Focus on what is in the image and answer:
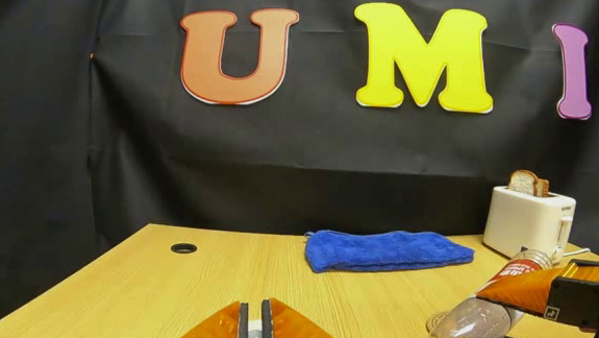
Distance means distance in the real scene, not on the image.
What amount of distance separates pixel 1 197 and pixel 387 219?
93.5cm

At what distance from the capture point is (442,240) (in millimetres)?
678

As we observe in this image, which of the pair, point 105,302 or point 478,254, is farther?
point 478,254

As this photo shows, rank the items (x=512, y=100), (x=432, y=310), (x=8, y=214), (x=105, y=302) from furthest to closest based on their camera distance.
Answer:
1. (x=512, y=100)
2. (x=8, y=214)
3. (x=432, y=310)
4. (x=105, y=302)

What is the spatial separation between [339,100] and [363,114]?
0.067 meters

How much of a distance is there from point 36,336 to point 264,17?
35.43 inches

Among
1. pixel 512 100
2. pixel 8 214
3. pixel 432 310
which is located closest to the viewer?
pixel 432 310

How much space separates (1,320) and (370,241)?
2.153ft

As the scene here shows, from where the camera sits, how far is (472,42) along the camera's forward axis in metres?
0.718

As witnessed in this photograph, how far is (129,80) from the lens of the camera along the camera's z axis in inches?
31.15

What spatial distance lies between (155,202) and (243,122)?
347 mm

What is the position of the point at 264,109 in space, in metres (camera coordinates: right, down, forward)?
(-0.083, -0.164, 0.785)

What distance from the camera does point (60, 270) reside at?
2.297 feet

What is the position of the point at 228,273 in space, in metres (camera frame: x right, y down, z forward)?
(-0.117, 0.203, 0.531)

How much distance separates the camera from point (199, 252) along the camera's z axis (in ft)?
2.006

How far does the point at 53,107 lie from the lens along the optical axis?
676 mm

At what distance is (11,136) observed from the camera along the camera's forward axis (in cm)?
56.9

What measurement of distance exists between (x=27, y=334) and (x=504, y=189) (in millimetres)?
907

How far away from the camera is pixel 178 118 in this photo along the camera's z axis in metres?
0.793

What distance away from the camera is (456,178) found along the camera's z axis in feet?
2.430

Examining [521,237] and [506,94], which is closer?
[521,237]

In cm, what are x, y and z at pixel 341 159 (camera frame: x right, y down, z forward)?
(9.7, -2.6, 76.3)
